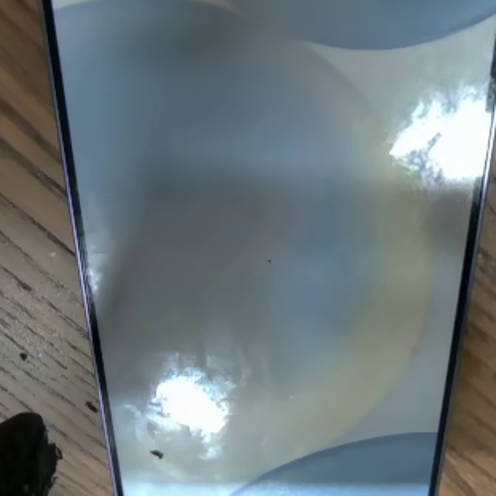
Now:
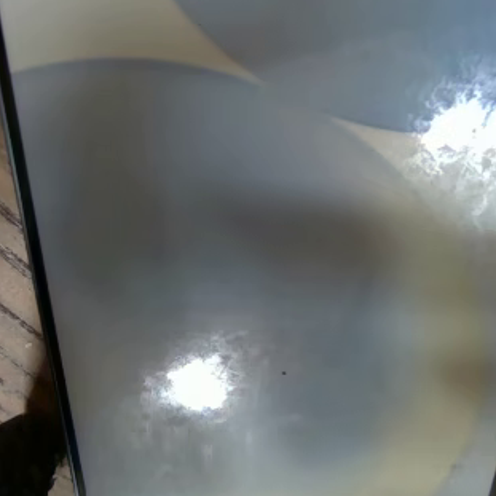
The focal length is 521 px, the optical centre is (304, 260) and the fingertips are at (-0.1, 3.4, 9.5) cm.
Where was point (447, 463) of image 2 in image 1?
[406, 346]
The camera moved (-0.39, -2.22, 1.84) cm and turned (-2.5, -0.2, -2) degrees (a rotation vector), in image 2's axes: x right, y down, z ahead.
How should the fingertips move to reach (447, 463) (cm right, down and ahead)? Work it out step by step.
In image 1: (406, 346)
Lens distortion: small
Without the rotation = (406, 346) rotated by (2.5, 0.2, 2) degrees = (405, 326)
Disparity in y = 326 - 463 = -137 px
Pixels from centre = 326 - 260 = 66 px
Depth = (focal length * move down - pixels from centre * move ahead) / disparity = (521 * (-2.22) - 66 * 1.84) / (-137) = (-1156.62 - 121.44) / (-137) = -1278.06 / (-137) = 9.3 cm
Right of the camera = (x - centre x) * depth / focal length = (447 - 304) * 9.3 / 521 = 2.6 cm
Down from the camera = (y - centre y) * depth / focal length = (463 - 260) * 9.3 / 521 = 3.6 cm
Offset = (right, down, depth) - fingertips = (2.6, 3.6, 9.3) - (-0.1, 3.4, 9.5) = (2.7, 0.2, -0.2) cm
If I closed now, would that point be between the fingertips? maybe
